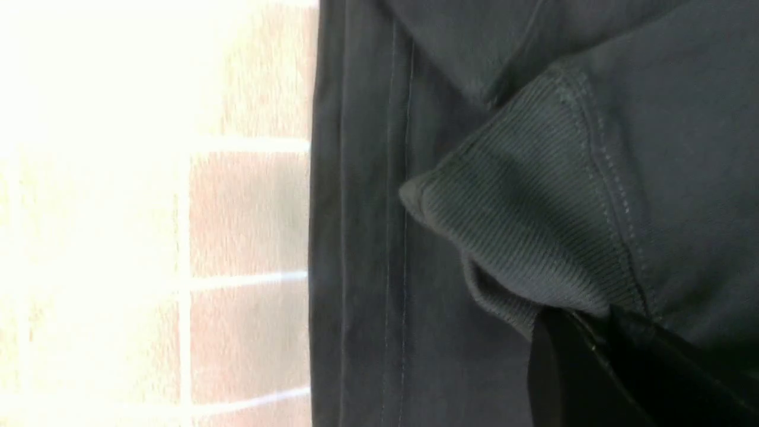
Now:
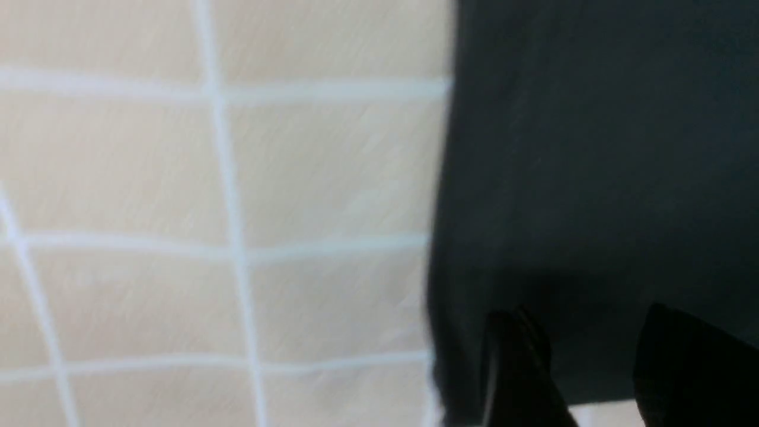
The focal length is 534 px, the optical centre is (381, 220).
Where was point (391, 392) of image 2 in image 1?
out of view
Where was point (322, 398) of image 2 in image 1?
out of view
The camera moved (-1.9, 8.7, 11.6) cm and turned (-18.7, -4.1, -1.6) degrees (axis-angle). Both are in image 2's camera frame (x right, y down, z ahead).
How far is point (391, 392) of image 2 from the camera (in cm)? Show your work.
Same point in image 1: out of view, so can't triangulate
Depth by eye ~ 15.4 cm
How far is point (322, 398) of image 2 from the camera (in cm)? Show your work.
Same point in image 1: out of view, so can't triangulate
Depth by eye ~ 15.2 cm
